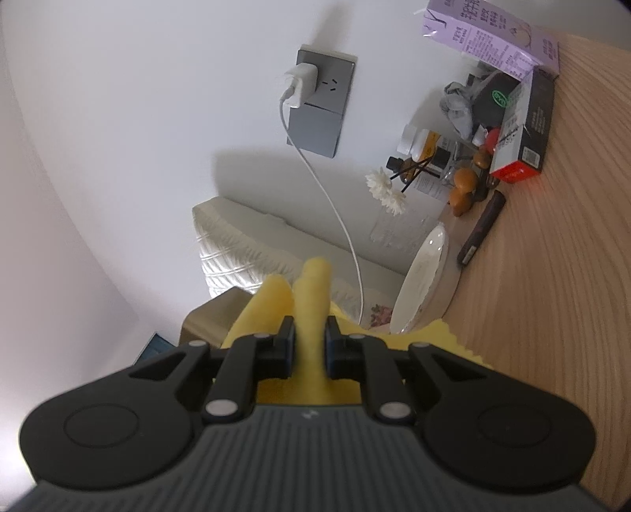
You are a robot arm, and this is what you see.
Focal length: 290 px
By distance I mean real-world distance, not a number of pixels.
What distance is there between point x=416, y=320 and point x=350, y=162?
Roughly 30.2 centimetres.
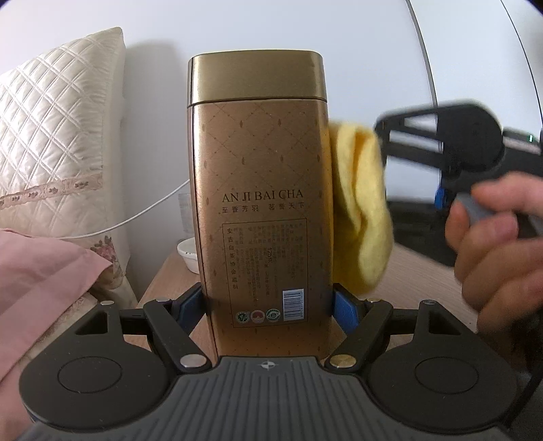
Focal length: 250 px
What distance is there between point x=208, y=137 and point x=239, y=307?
Roughly 7.7 centimetres.
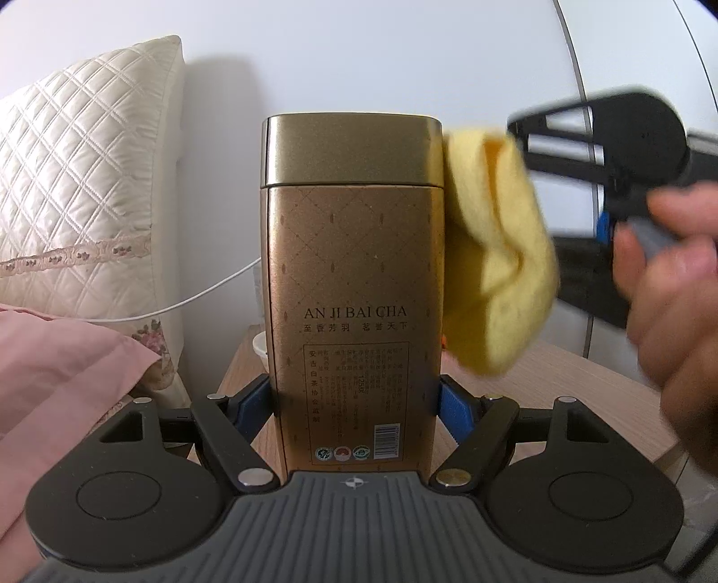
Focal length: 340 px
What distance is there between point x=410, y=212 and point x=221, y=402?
Roughly 8.7 centimetres.
